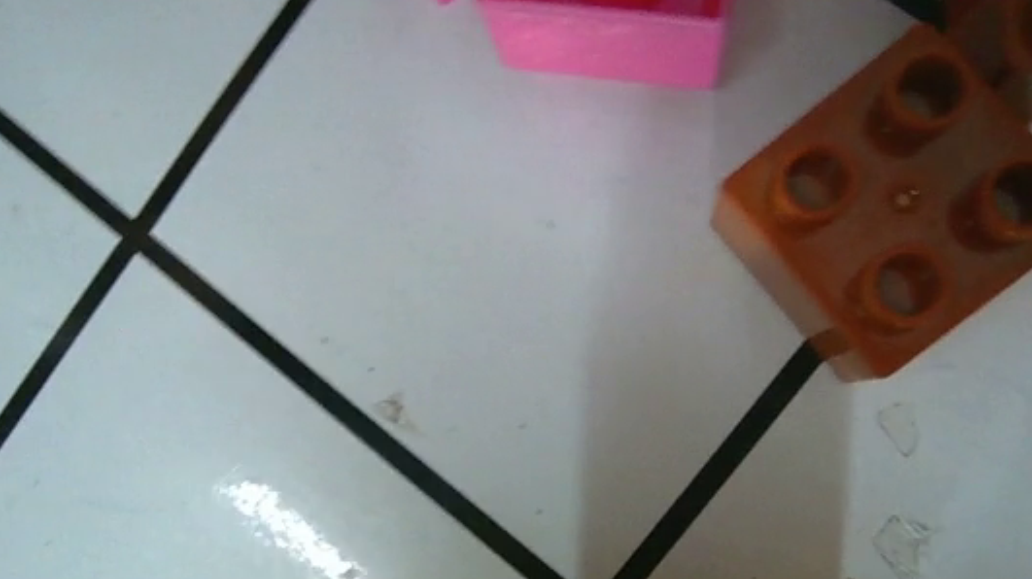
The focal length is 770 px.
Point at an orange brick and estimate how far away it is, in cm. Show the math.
Position in the image: (908, 197)
Endpoints: (818, 107), (978, 308)
Apparent size = sqrt((978 - 818)^2 + (308 - 107)^2) = 257 px
Physical size: about 3.1 cm
Depth = focal length * physical size / apparent size = 770 * 3.1 / 257 = 9.3 cm
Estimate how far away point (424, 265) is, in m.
0.122
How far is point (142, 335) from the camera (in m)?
0.130
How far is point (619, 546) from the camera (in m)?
0.116
